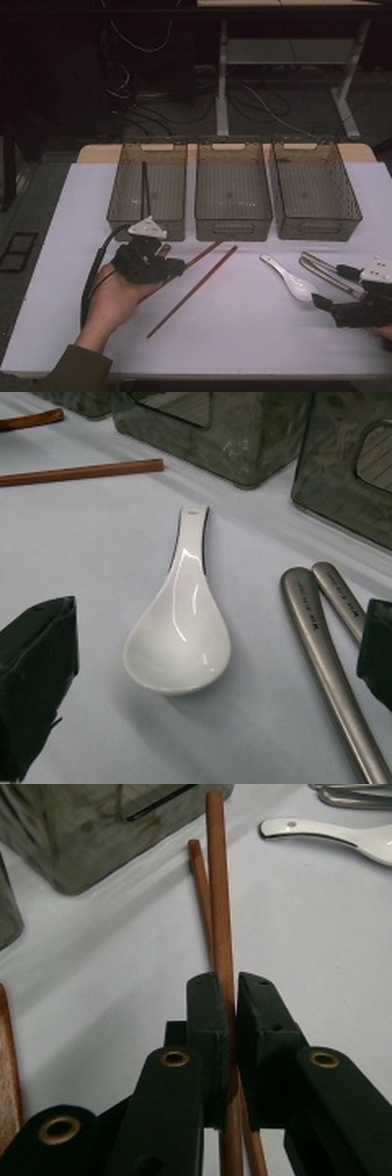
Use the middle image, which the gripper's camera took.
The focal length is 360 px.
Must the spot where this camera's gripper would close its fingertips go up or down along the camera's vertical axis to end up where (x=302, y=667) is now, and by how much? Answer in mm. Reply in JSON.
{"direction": "down", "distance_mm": 27}

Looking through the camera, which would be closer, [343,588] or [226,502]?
[343,588]

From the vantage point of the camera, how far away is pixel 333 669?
144 mm

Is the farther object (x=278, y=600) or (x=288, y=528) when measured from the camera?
(x=288, y=528)

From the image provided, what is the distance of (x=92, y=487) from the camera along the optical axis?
9.68 inches

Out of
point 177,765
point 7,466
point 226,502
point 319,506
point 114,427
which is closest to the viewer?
point 177,765

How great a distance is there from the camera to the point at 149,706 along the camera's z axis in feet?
0.461

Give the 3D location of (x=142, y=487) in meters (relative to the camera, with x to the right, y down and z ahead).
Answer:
(-0.036, -0.069, 0.242)

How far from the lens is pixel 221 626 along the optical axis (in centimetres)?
15.2

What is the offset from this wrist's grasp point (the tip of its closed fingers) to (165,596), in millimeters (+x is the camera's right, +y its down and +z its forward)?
(-19, -2, 51)

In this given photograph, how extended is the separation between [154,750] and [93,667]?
0.045 m

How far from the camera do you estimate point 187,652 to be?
14.5 cm

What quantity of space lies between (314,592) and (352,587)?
22mm

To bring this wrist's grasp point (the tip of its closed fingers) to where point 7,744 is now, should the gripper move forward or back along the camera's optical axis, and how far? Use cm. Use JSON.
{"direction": "back", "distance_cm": 5.1}

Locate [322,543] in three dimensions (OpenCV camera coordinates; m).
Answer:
(0.070, -0.025, 0.199)

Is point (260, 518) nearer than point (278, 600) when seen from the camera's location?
No

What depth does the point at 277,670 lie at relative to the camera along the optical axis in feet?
0.490

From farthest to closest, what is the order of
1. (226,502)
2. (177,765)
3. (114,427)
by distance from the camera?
(114,427)
(226,502)
(177,765)

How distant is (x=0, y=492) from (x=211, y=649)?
204mm

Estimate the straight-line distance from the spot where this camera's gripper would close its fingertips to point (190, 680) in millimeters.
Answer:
31

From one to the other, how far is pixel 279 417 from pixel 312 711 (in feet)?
0.549

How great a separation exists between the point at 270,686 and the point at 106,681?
0.068 m

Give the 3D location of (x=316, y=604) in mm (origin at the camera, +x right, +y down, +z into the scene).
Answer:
(55, 8, 165)

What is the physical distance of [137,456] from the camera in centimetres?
27.0

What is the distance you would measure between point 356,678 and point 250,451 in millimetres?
142

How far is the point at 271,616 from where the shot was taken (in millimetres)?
167

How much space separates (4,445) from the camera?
0.973 feet
